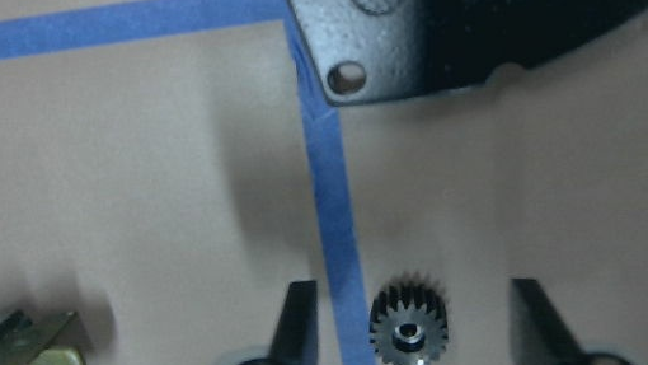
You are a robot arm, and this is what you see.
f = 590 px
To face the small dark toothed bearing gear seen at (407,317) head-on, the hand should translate 0.1cm to the left and 0.2cm down.
